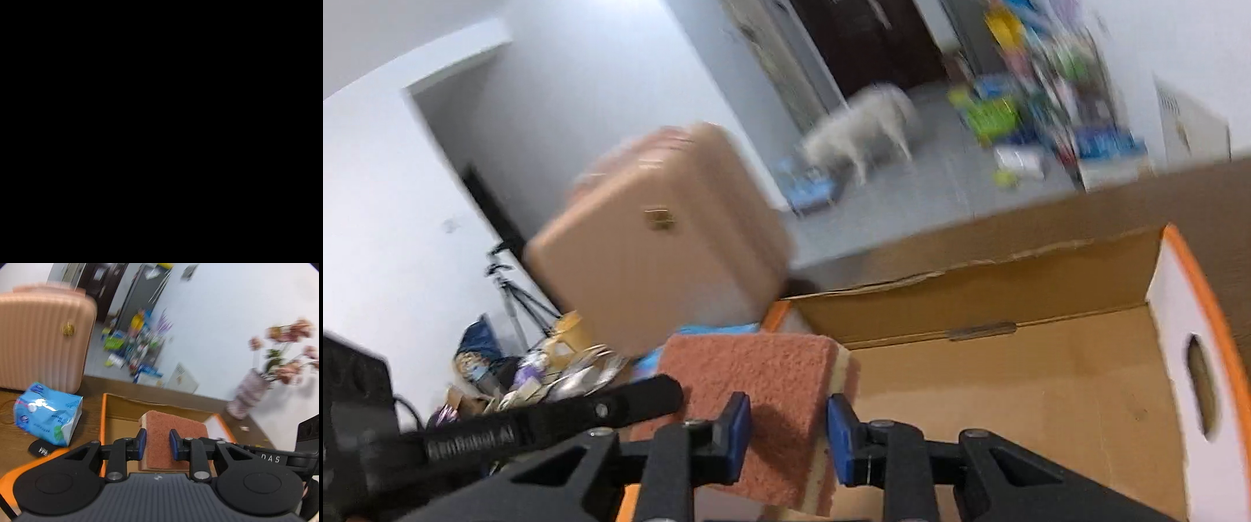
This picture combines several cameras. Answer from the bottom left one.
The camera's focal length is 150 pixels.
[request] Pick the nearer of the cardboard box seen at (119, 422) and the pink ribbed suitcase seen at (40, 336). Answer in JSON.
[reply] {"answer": "pink ribbed suitcase"}
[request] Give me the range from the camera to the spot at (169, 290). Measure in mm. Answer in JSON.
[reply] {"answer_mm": 2017}
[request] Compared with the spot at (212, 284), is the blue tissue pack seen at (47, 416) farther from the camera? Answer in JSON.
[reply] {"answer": false}
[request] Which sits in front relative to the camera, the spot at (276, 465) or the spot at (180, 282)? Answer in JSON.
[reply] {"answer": "spot at (276, 465)"}
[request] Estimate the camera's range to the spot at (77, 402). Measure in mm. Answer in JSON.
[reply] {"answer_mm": 264}
